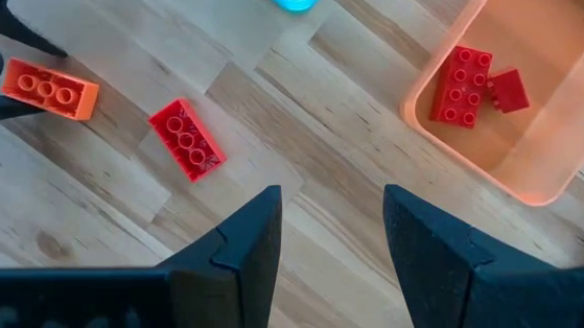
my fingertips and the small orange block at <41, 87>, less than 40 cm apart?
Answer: yes
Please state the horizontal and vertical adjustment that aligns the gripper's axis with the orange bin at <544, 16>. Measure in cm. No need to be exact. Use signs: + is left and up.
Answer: -20, 5
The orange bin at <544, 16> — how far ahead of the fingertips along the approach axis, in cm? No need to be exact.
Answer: 22
